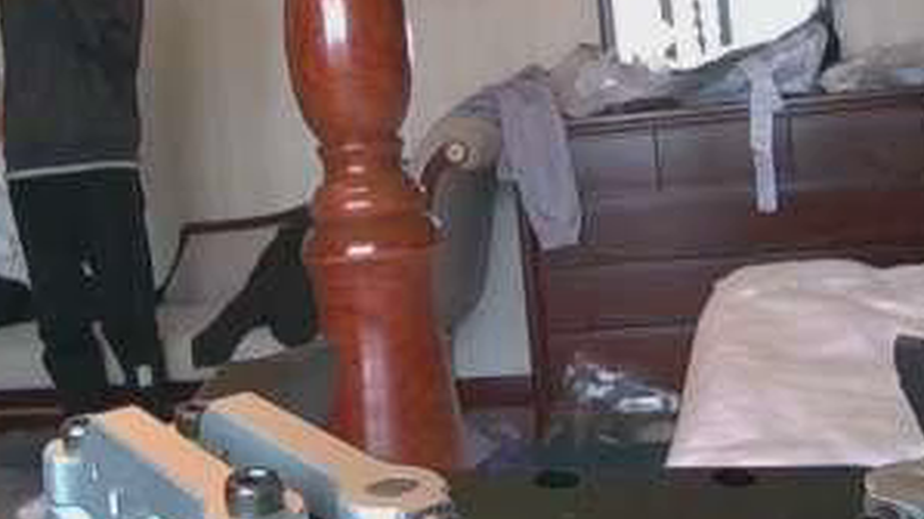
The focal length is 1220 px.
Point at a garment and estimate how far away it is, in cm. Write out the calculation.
Location: (78, 220)
Endpoints: (35, 299), (153, 275)
Size in pixels = √((153 - 35)² + (299 - 275)²) = 120 px
Real size ≈ 29.2 cm
Depth = focal length × real size / size in pixels = 1220 × 29.2 / 120 = 296.9 cm
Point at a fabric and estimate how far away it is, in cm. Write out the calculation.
Location: (72, 29)
Endpoints: (3, 49), (139, 42)
Size in pixels = √((139 - 3)² + (49 - 42)²) = 136 px
Real size ≈ 33.9 cm
Depth = focal length × real size / size in pixels = 1220 × 33.9 / 136 = 304.1 cm
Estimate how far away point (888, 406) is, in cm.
100.2
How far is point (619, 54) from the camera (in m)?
3.774
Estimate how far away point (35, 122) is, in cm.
300.7
